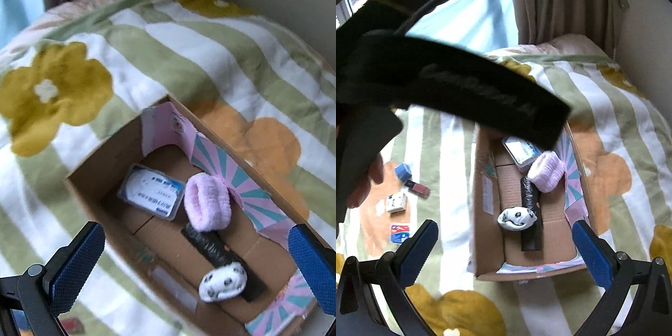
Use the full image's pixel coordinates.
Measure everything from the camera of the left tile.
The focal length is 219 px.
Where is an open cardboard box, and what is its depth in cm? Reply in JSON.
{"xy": [91, 176], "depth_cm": 23.9}
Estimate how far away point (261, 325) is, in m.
0.204
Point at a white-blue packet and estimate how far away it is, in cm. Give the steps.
Location: (151, 195)
Endpoints: (124, 178), (180, 204)
Size in pixels = √((180 - 124)² + (204 - 178)²) = 62 px
Actual size ≈ 8.0 cm
Distance from the camera = focal length · actual size / size in pixels = 219 · 8.0 / 62 = 28.3 cm
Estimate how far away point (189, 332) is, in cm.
22.9
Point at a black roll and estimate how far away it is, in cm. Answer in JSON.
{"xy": [219, 250], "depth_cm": 25.9}
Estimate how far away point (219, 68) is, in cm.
34.6
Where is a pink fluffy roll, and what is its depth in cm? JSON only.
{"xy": [208, 205], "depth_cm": 26.3}
